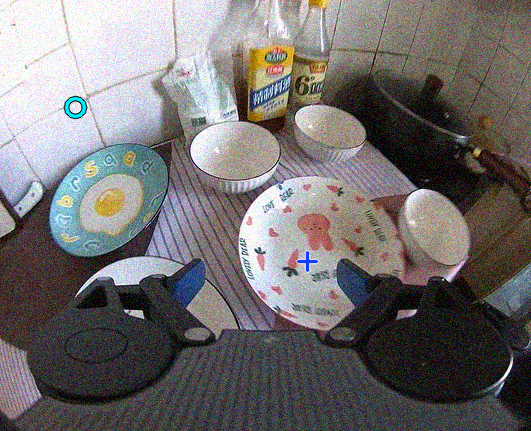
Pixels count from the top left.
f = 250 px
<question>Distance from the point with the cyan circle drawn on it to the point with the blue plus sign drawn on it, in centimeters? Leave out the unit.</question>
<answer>38.9</answer>
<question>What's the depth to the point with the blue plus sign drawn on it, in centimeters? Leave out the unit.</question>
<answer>27.8</answer>
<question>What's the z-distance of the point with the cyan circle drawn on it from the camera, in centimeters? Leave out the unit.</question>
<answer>26.1</answer>
